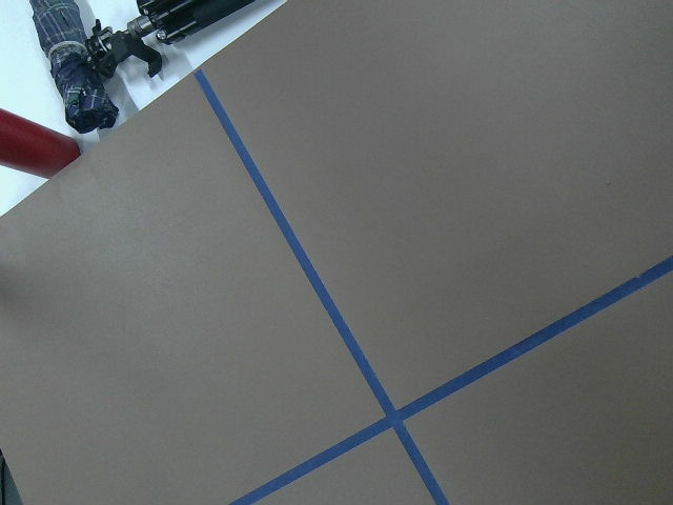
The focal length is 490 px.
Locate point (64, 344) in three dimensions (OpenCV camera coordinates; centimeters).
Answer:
(-29.3, 9.6, 52.6)

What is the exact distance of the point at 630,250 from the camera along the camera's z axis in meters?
0.400

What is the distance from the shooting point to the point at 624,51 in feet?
1.355

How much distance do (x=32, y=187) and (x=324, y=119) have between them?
44.5 centimetres

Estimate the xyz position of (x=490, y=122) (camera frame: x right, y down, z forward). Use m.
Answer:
(0.137, -0.118, 0.436)

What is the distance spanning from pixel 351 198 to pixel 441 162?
0.088 meters

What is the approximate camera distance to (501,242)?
1.396ft

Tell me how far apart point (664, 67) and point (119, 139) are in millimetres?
524

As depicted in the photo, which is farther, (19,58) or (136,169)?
(19,58)

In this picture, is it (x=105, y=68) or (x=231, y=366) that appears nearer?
(x=231, y=366)

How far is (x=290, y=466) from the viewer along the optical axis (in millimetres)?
455

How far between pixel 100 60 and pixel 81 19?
11.5 centimetres

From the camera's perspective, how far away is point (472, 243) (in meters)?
0.431

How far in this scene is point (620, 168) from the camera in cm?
40.7

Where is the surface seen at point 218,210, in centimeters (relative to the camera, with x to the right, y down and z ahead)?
(-12.0, -4.5, 49.4)

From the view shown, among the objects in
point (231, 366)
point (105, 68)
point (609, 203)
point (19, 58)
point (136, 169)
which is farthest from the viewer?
point (19, 58)

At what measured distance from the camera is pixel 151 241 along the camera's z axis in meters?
0.510

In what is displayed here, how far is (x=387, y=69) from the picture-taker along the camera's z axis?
0.462 meters

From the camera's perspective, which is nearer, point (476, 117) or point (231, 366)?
point (476, 117)

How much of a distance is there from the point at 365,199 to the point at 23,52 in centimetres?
58.1

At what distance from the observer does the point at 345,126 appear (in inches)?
18.43

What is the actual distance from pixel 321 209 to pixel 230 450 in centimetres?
24.7

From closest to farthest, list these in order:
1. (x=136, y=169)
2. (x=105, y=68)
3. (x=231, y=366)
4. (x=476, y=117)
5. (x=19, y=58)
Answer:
1. (x=476, y=117)
2. (x=231, y=366)
3. (x=136, y=169)
4. (x=105, y=68)
5. (x=19, y=58)
